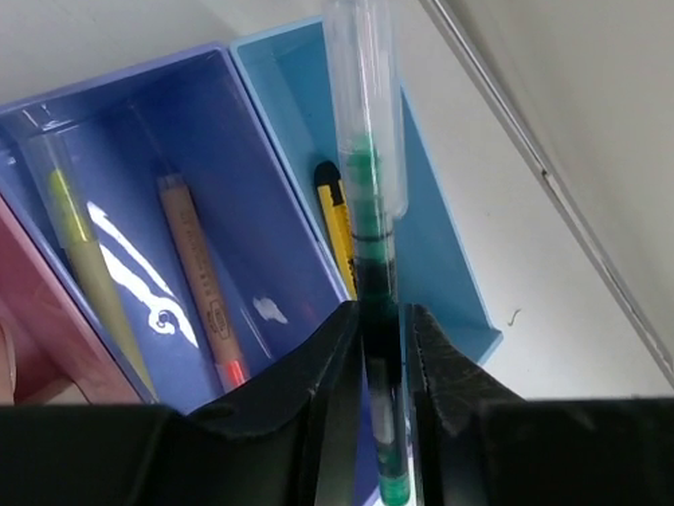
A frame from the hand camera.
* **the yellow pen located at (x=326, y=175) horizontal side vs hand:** left
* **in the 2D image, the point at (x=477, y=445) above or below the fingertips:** below
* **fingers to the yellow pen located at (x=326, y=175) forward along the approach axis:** 11.9 centimetres
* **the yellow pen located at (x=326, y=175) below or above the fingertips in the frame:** above
